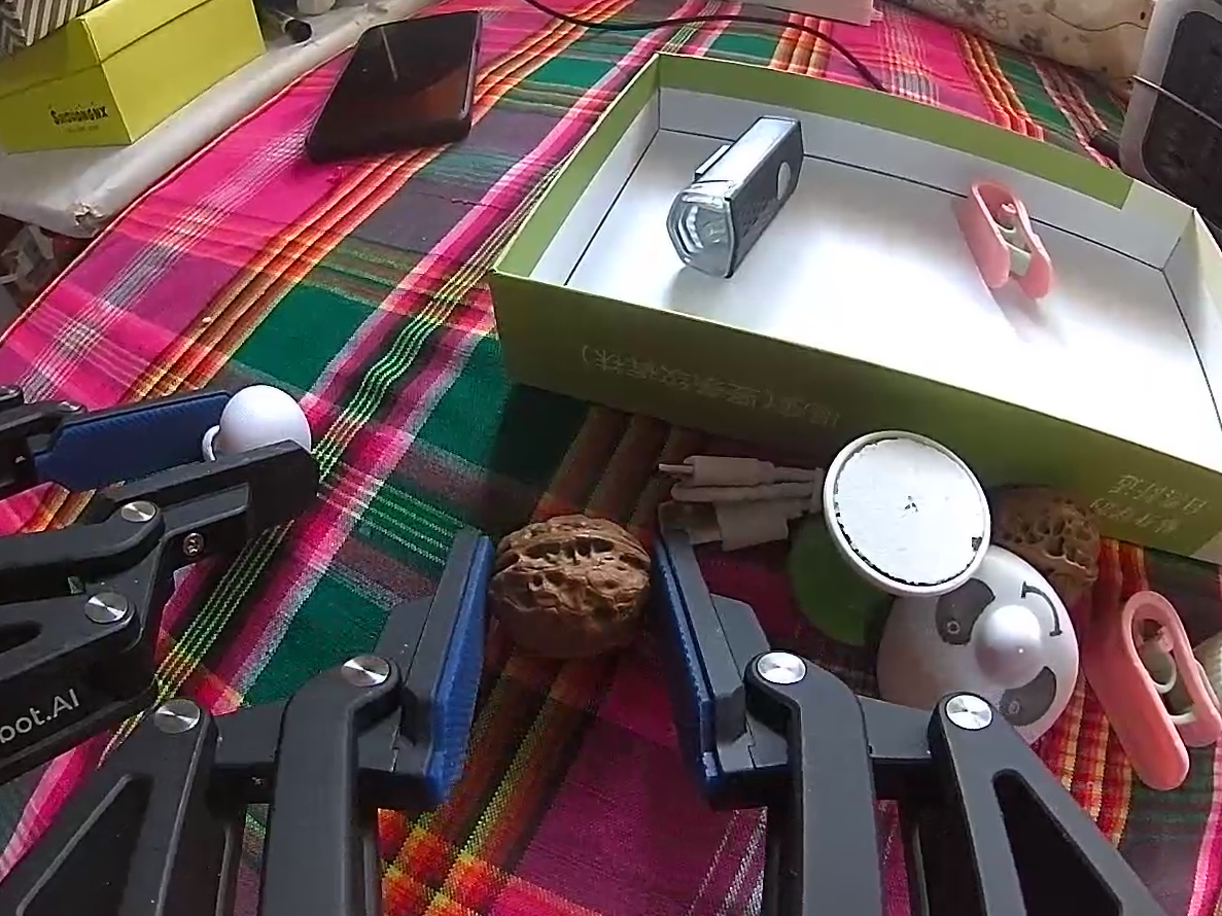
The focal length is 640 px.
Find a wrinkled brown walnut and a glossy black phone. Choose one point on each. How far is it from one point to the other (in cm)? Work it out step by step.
Wrinkled brown walnut: at (570, 580), depth ~ 10.4 cm
Glossy black phone: at (405, 87), depth ~ 27.3 cm
Gap across the image ~ 19.3 cm
Depth gap = 27.3 - 10.4 = 16.9 cm
Straight-line distance = sqrt(gap across the image**2 + depth gap**2) = sqrt(19.3**2 + 16.9**2) = 25.7 cm
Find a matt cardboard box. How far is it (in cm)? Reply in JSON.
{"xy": [147, 50], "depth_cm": 29.9}
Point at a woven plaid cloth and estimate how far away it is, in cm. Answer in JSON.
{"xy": [577, 891], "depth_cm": 8.7}
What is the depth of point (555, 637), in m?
0.105
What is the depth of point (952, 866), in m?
0.044
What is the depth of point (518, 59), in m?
0.310
